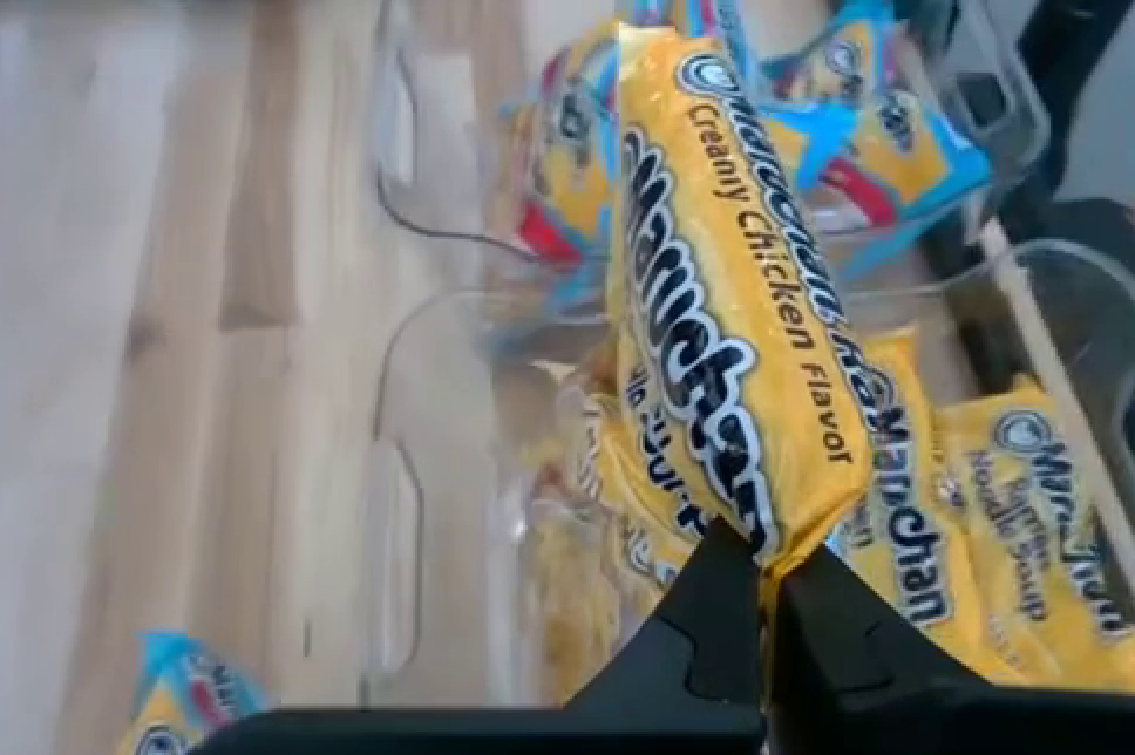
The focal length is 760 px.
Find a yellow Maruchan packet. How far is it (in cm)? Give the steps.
Pixel: (721, 296)
Endpoints: (632, 338), (821, 262)
Size in the image = √((821 − 632)² + (338 − 262)²) = 204 px
True size ≈ 3.2 cm
Depth = focal length × true size ÷ size in the image = 760 × 3.2 ÷ 204 = 11.9 cm
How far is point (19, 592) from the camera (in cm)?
30.8
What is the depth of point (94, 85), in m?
0.441
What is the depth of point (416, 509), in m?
0.329
